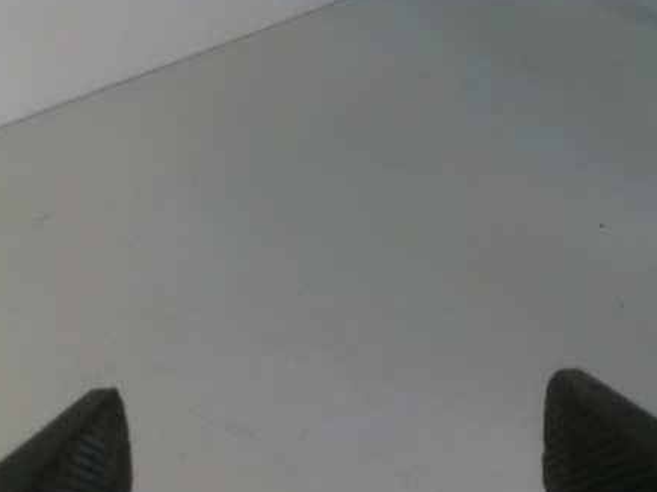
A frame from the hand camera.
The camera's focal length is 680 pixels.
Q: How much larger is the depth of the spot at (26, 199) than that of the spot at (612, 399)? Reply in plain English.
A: The spot at (26, 199) is farther by 438 millimeters.
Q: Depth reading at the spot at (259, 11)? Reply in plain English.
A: It's about 650 millimeters away.
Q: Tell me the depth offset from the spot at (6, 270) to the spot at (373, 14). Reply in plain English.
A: Roughly 171 millimeters.
